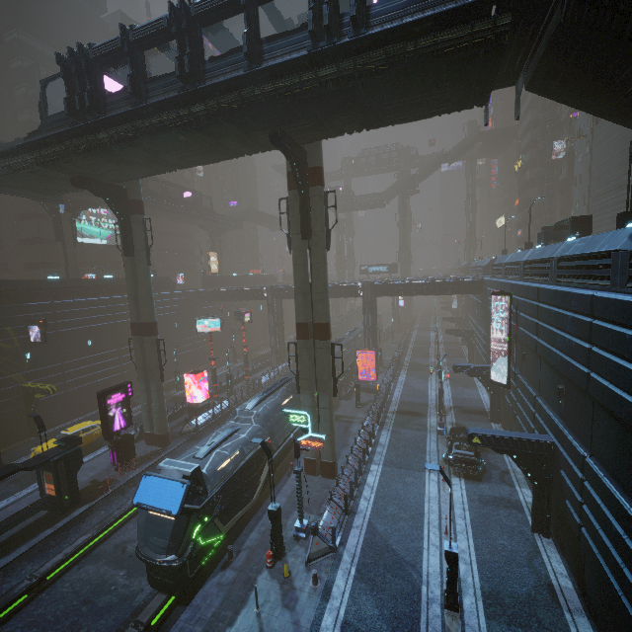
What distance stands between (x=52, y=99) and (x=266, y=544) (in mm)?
56587

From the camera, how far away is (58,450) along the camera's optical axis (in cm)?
1877

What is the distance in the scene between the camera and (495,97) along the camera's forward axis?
77062mm

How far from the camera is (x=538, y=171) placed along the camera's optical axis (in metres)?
50.1

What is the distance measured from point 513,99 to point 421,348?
207ft

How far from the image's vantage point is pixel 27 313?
28406 millimetres

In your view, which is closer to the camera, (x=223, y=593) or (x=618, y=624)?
(x=618, y=624)

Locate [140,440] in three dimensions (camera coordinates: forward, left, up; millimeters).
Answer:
(26703, 14812, -10556)

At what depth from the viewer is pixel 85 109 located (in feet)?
51.0

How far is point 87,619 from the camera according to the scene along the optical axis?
1355cm

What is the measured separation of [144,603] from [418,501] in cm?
1422

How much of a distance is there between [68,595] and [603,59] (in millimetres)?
30138

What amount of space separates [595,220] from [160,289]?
52.2 metres

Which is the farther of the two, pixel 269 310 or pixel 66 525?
pixel 269 310

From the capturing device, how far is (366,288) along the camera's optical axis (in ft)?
135

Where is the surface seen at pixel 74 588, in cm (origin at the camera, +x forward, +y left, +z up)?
(1502, 1147, -1293)

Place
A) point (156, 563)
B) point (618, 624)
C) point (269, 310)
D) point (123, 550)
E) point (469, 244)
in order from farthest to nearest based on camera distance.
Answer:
point (469, 244) → point (269, 310) → point (123, 550) → point (156, 563) → point (618, 624)

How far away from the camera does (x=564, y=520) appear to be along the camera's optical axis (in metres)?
14.0

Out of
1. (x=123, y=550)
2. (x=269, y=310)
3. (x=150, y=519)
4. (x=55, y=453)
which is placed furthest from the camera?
(x=269, y=310)

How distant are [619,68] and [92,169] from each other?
25.3 m

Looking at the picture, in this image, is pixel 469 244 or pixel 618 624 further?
pixel 469 244

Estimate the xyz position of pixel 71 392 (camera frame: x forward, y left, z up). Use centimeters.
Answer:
(3166, 2448, -767)

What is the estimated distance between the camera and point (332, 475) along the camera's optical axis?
798 inches
